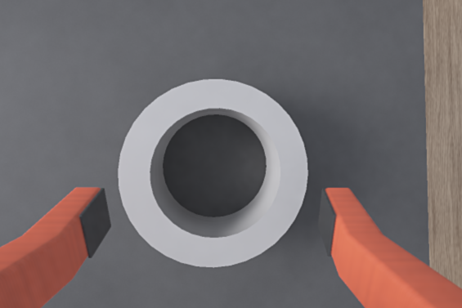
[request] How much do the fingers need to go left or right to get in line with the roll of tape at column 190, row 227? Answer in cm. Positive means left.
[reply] +2.5
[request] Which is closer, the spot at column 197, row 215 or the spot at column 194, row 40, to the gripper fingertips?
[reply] spot at column 197, row 215
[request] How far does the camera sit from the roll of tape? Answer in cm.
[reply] 18.8
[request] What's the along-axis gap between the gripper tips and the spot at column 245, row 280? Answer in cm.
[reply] 8.4
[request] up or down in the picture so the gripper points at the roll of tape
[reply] down
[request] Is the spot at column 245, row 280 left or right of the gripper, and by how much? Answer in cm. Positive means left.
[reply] -0.8
